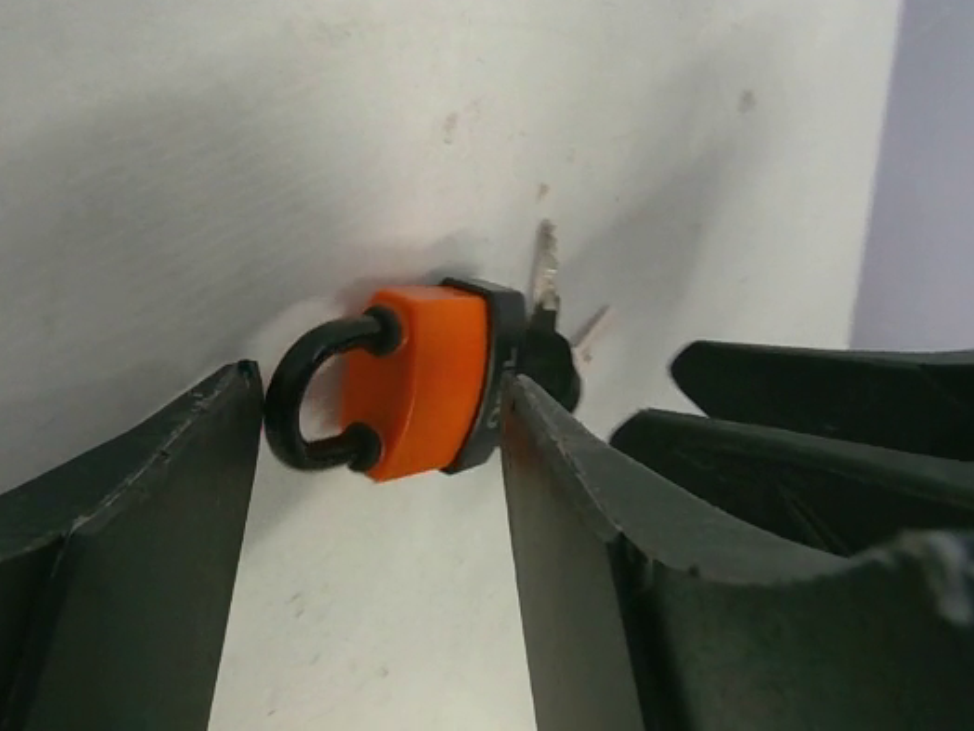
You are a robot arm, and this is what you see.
The left/right gap between the gripper fingers and the orange padlock measures 0.010 metres right.
Looking down the gripper's axis, the fingertips are behind the orange padlock by 0.016 metres.
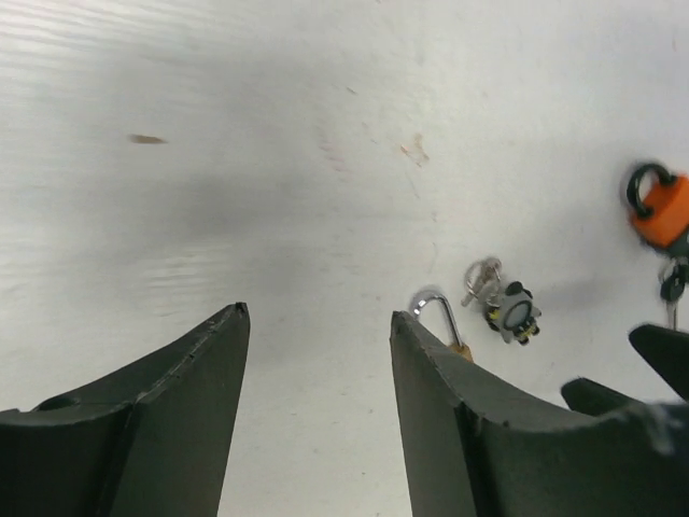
The left/right gap between the gripper fingers and the black-shackled orange padlock measures 0.225 metres right.
Looking down the gripper's axis, the fingertips are behind the black-shackled orange padlock by 0.137 metres.
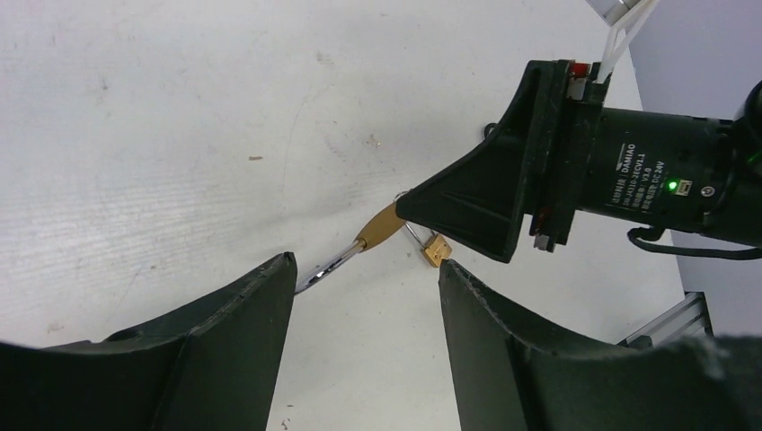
The left/right gap between the gripper fingers and the brass padlock measures 0.075 metres right.
Looking down the gripper's axis, the fingertips are behind the brass padlock by 0.170 metres.
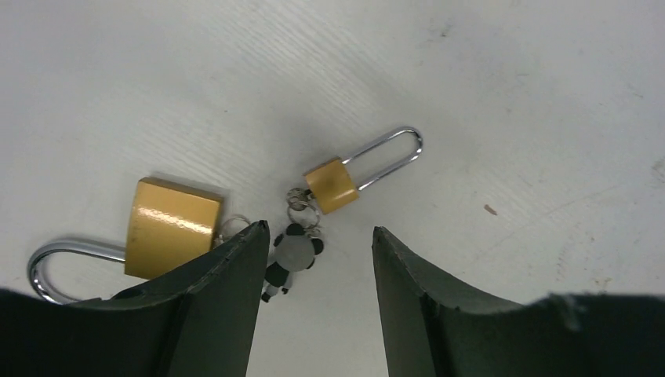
The left/right gap between the gripper fingers and the padlock located at 336,192 measures 0.008 metres right.
Looking down the gripper's axis, the fingertips are behind the metal hook located at 405,129 by 0.090 metres.
